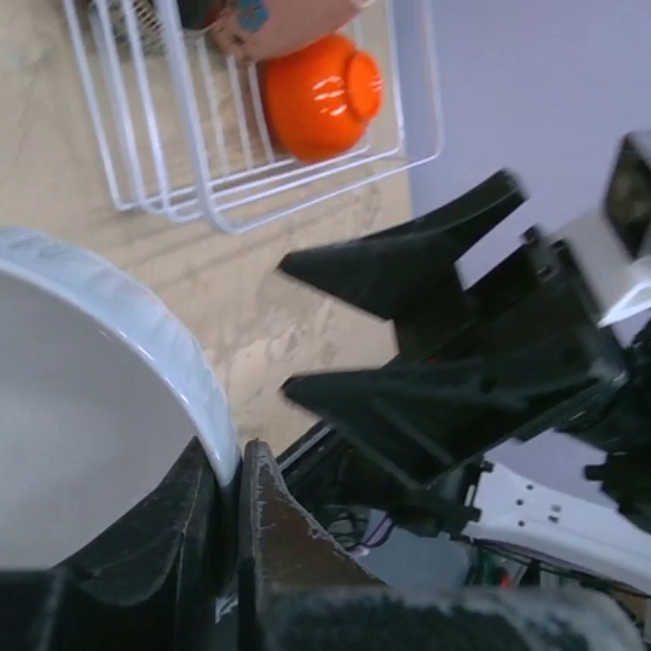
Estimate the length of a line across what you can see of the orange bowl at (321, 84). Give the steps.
Real size ≈ 10.2 cm
Edge pixels: (268, 122), (381, 75)
Size in the image = √((381 - 268)² + (122 - 75)²) = 122 px
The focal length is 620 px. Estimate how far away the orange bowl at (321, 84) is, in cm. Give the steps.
Depth = focal length × real size / size in the image = 620 × 10.2 / 122 = 51.8 cm
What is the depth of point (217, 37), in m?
0.445
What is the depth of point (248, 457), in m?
0.123
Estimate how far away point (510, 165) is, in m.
0.725
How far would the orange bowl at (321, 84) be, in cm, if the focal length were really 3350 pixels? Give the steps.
Depth = focal length × real size / size in the image = 3350 × 10.2 / 122 = 280.1 cm
